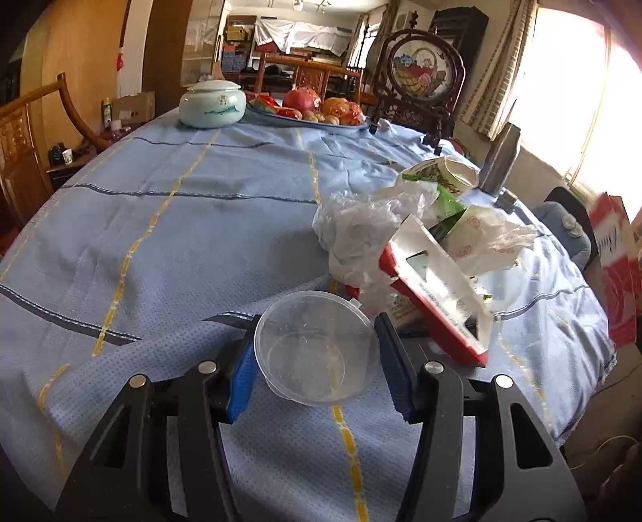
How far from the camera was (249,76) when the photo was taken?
297.8cm

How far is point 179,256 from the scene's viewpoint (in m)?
0.160

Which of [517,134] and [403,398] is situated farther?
[517,134]

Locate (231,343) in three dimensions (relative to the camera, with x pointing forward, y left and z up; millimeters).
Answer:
(93, 37, -36)

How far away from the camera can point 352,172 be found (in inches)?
13.34

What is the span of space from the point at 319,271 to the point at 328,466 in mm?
132

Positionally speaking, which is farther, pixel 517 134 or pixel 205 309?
pixel 517 134

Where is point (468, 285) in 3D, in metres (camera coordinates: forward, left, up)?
(0.159, -0.109, -0.021)

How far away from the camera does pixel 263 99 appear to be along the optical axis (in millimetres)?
463

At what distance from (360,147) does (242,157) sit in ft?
0.788

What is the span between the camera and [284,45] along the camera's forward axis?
3.511 meters

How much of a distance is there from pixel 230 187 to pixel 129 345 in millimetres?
193

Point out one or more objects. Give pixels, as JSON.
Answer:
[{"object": "clear plastic tub", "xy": [317, 349]}]

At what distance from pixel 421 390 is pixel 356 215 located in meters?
0.132

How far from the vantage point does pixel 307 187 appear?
0.278m

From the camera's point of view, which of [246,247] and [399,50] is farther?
[399,50]

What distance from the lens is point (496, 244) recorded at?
0.150 metres

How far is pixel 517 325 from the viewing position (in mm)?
178
